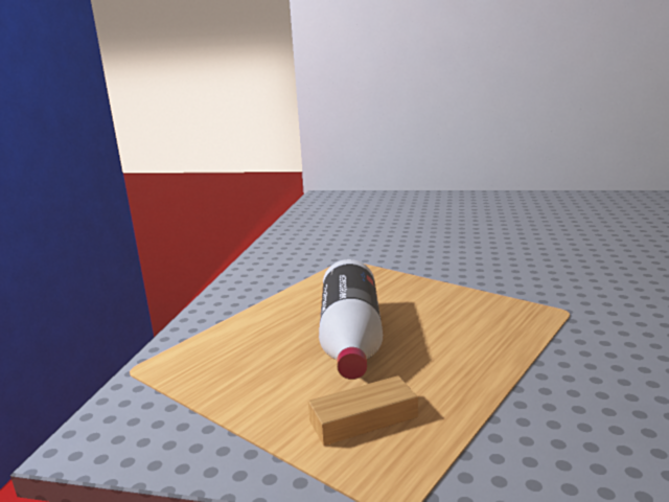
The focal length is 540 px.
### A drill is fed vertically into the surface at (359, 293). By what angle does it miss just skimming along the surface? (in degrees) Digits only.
71

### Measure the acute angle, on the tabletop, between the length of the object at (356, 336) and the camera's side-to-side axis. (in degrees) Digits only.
89

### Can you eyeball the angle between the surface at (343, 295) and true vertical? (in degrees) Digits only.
79

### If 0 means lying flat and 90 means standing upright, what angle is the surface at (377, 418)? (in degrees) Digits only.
90

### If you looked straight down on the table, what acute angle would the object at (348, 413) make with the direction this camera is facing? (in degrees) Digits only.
70

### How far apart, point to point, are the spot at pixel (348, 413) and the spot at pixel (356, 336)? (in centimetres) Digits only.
9.5

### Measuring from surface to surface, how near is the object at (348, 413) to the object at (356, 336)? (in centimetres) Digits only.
1.4

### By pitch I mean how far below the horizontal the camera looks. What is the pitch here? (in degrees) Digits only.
20

